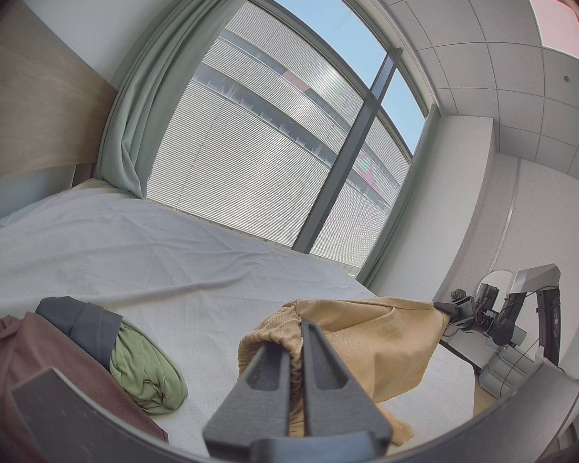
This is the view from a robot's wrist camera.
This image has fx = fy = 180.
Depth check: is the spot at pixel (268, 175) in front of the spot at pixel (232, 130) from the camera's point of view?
Nope
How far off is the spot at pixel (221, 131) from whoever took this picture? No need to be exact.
Roughly 0.98m from the viewpoint.
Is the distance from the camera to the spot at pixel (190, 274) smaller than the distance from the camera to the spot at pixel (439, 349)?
Yep
